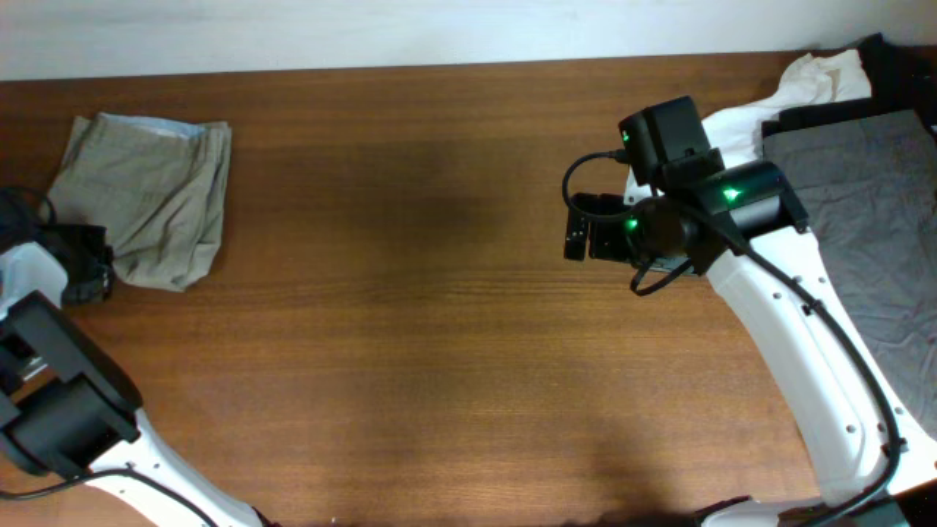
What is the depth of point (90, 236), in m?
0.870
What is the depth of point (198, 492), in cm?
62.1
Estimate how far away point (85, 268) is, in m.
0.829
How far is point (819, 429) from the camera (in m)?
0.434
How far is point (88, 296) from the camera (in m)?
0.873
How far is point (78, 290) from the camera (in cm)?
87.1
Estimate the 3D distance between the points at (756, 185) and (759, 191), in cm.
0.5
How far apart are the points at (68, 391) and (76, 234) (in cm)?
41.2
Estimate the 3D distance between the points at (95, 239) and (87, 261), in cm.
4.8
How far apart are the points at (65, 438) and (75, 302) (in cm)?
40.4
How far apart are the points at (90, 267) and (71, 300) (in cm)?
6.8
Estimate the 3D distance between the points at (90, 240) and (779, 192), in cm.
81.7
